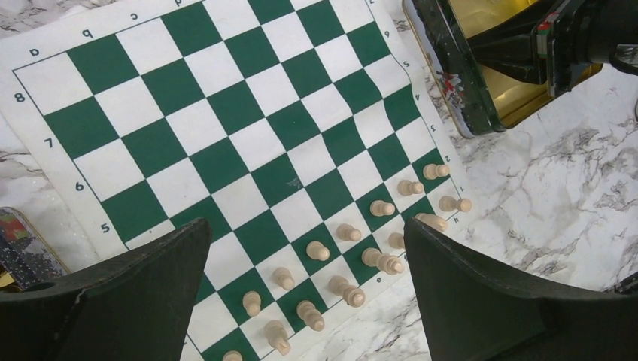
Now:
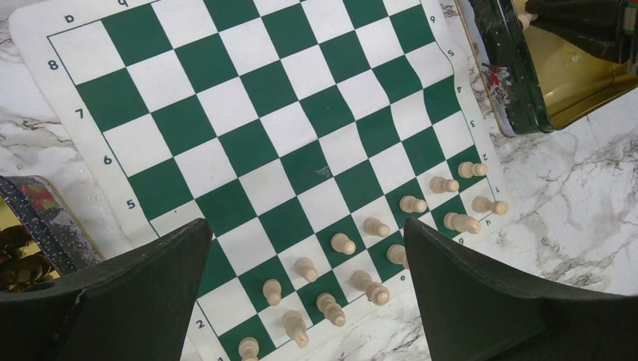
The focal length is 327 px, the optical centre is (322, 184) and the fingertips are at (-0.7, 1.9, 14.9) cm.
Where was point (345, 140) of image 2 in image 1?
[312, 151]
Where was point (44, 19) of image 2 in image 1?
[9, 54]
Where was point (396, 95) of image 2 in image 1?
[358, 106]
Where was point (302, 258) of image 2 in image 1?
[279, 268]
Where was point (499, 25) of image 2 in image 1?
[447, 36]
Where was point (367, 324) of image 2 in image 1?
[348, 328]
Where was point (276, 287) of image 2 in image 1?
[255, 298]
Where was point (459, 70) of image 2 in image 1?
[415, 79]
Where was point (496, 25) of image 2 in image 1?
[445, 36]
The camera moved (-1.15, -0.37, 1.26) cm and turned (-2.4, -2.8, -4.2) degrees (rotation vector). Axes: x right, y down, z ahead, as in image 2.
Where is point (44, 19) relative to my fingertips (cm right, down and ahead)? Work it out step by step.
Same point in image 1: (9, 54)
Lens distortion: small
Corrected for the turn = (9, 54) rotated by (2.4, 2.8, 4.2) degrees = (43, 22)
Parallax in y = 22 - 19 = 3 px, too small to triangulate
Depth by eye: about 22.7 cm
Right of the camera: about -19.5 cm
Down from the camera: about -11.6 cm
Offset = (right, down, depth) - fingertips = (-19.5, -11.6, 22.7) - (-0.7, 1.9, 14.9) = (-18.8, -13.5, 7.8) cm
Would closing now pinch that exact spot? no
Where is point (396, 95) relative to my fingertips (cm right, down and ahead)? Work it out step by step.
Same point in image 1: (358, 106)
Lens distortion: small
Corrected for the turn = (358, 106) rotated by (2.4, 2.8, 4.2) degrees = (381, 94)
Parallax in x = 381 - 396 = -15 px
Pixels from centre = 381 - 322 = 59 px
Depth = (focal length * move right - pixels from centre * move ahead) / parallax = (327 * (-1.15) - 59 * 1.26) / (-15) = (-376.05 - 74.34) / (-15) = -450.39 / (-15) = 30.0 cm
Right of the camera = (x - centre x) * depth / focal length = (396 - 322) * 30.0 / 327 = 6.8 cm
Down from the camera = (y - centre y) * depth / focal length = (95 - 184) * 30.0 / 327 = -8.2 cm
Offset = (right, down, depth) - fingertips = (6.8, -8.2, 30.0) - (-0.7, 1.9, 14.9) = (7.5, -10.1, 15.1) cm
Would closing now pinch that exact spot? no
